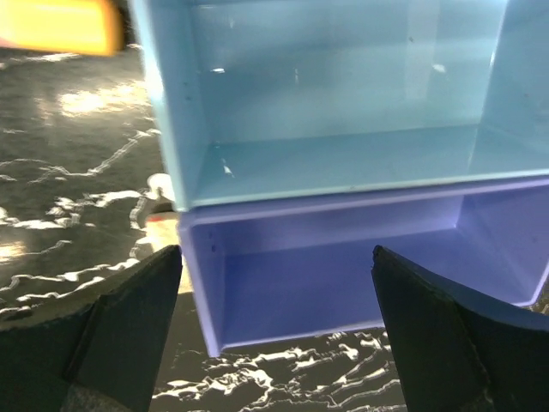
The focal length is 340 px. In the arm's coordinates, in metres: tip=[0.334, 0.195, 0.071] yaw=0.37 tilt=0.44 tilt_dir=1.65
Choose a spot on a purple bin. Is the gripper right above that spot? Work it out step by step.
Purple bin: pixel (279, 268)
Going straight down, the gripper lands at: (261, 198)
Error right in the picture ≈ 0.008 m
Error up in the picture ≈ -0.035 m
Picture right, in the arm's axes = (cos(yaw), sin(yaw)) = (cos(0.37), sin(0.37)) = (0.932, 0.362)
Picture up, in the arm's axes = (-sin(yaw), cos(yaw)) = (-0.362, 0.932)
Move = error right * picture right + error up * picture up = 0.008 * (0.932, 0.362) + (-0.035) * (-0.362, 0.932) = (0.020, -0.030) m
New position = tip + move = (0.334, 0.195) + (0.020, -0.030) = (0.354, 0.165) m
Length of the move = sqrt(0.020^2 + (-0.030)^2) = 0.036 m
Lined up (within 0.02 m)? 0.036 >= 0.02, so no
